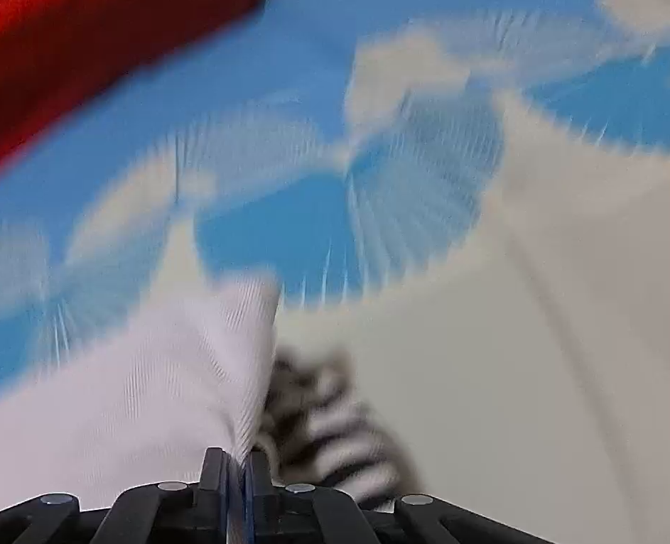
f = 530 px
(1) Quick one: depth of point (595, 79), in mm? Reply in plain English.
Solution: The distance between the lens and point (595, 79) is 371 mm.
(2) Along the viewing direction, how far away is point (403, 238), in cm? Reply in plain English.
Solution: The camera is separated from point (403, 238) by 33.1 cm.
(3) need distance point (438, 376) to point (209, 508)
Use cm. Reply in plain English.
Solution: The Euclidean distance from point (438, 376) to point (209, 508) measures 18.5 cm.
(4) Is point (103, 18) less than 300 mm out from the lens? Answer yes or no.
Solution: no
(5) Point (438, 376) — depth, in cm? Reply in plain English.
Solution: Looking through the camera, point (438, 376) is about 25.9 cm away.
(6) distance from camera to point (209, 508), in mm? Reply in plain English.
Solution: From the lens, point (209, 508) is about 90 mm away.
